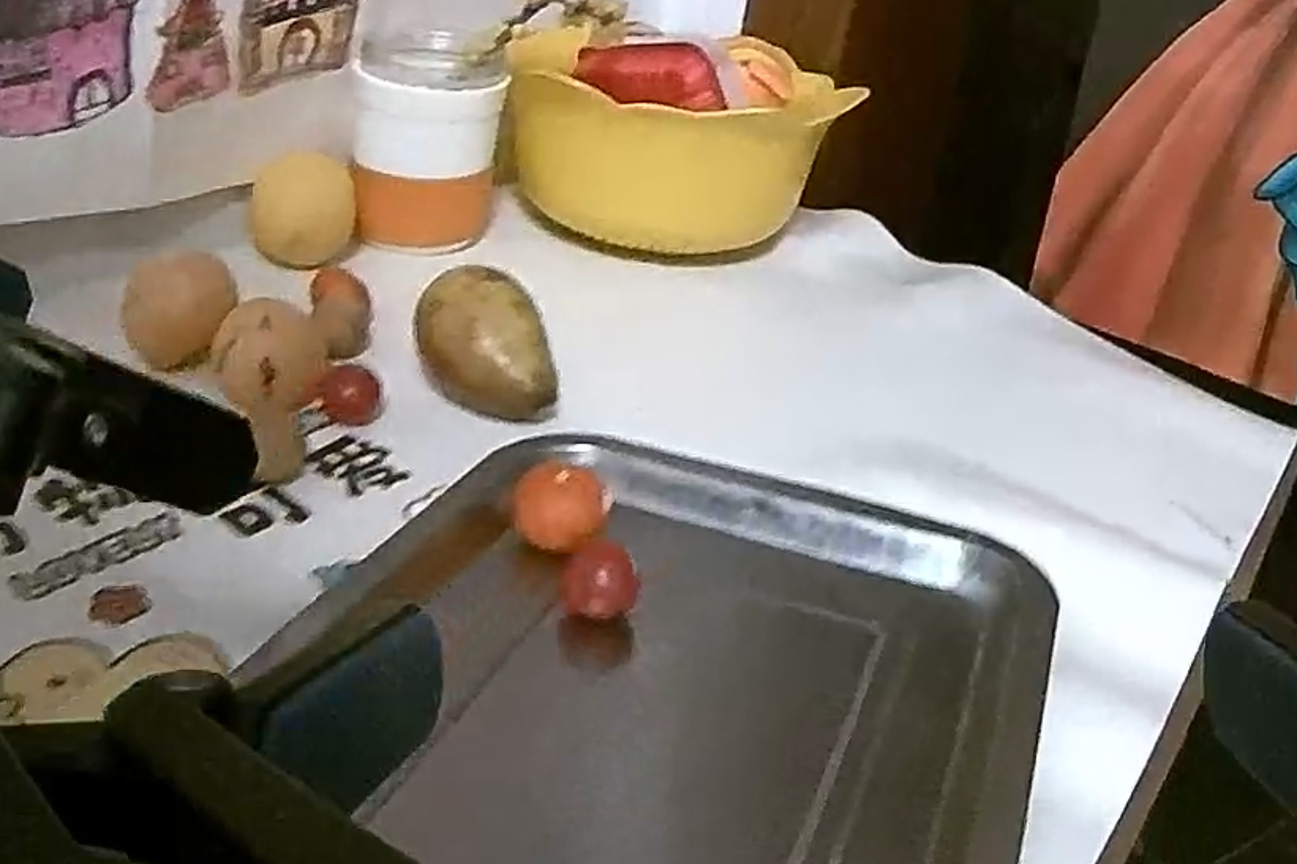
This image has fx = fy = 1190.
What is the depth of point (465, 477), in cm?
40.3
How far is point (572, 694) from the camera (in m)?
0.324
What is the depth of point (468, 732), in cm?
30.0
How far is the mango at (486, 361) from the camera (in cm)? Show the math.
Actual size ≈ 6.4 cm
Endpoints: (461, 265), (502, 419)
Apparent size = √((502 − 461)² + (419 − 265)²) = 159 px
Depth = focal length × actual size / apparent size = 1190 × 6.4 / 159 = 47.9 cm
